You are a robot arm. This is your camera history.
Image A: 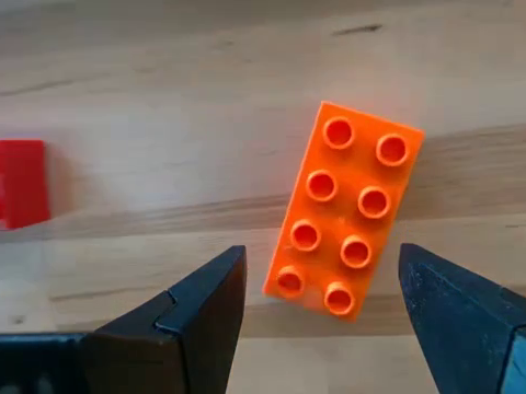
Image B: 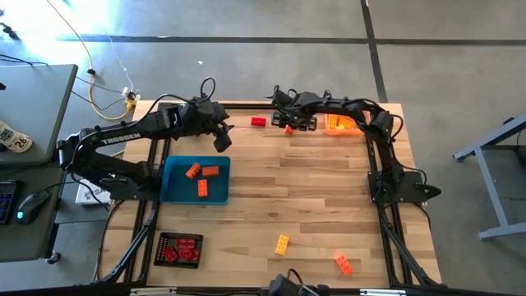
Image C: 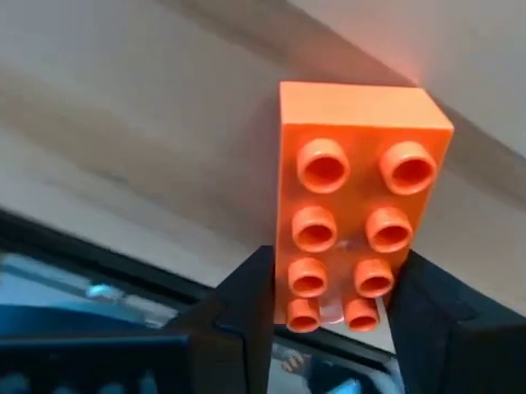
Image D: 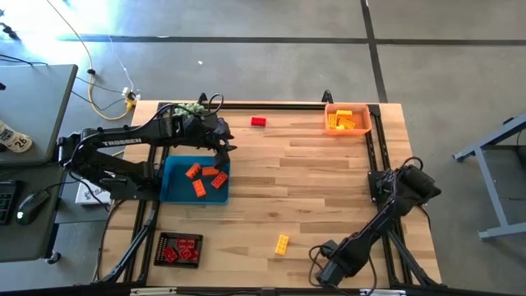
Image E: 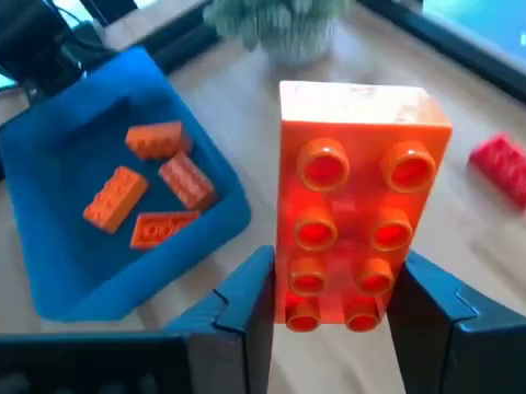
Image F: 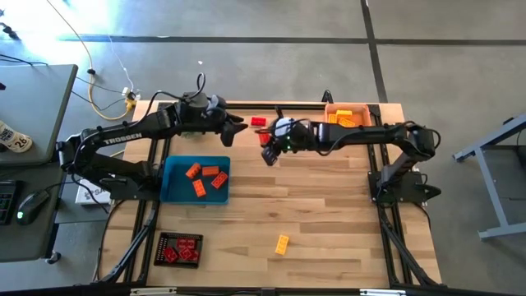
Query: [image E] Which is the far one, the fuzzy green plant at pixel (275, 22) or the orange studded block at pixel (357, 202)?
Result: fuzzy green plant
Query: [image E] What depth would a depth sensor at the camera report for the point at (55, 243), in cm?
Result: 36.3
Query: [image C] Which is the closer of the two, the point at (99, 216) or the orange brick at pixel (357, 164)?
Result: orange brick at pixel (357, 164)
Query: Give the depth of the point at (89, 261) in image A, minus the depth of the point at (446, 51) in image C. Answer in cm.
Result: 8.2
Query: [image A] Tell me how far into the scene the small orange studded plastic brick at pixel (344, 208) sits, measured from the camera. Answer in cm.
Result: 10.8
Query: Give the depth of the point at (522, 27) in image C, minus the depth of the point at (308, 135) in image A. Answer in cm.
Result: -6.4
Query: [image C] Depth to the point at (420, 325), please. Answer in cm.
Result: 7.0
